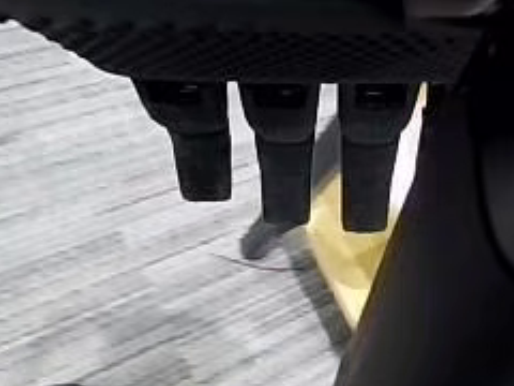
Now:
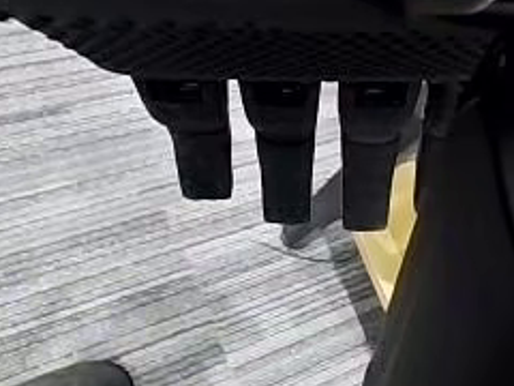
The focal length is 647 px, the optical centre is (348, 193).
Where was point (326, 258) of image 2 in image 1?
[286, 266]
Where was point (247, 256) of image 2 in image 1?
[206, 270]
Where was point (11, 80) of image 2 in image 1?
out of view
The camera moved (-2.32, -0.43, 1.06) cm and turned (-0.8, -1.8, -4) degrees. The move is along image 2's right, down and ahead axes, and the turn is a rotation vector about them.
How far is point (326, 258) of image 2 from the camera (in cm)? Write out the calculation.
Same point in image 1: (286, 266)
Lens distortion: small
Corrected for the turn = (286, 266) rotated by (0.8, 1.8, 4) degrees = (302, 253)
Shift in x = 302 - 326 = -24 px
Pixels from centre = 302 - 348 = -46 px
Depth = (focal length * move right - pixels from centre * move ahead) / shift = (647 * (-2.32) - (-46) * 1.06) / (-24) = (-1501.04 - (-48.76)) / (-24) = -1452.28 / (-24) = 60.5 cm
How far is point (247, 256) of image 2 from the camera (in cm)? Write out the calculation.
Same point in image 1: (206, 270)
Lens distortion: small
Corrected for the turn = (206, 270) rotated by (0.8, 1.8, 4) degrees = (223, 251)
Shift in x = 223 - 247 = -24 px
Pixels from centre = 223 - 348 = -125 px
Depth = (focal length * move right - pixels from centre * move ahead) / shift = (647 * (-2.32) - (-125) * 1.06) / (-24) = (-1501.04 - (-132.5)) / (-24) = -1368.54 / (-24) = 57.0 cm
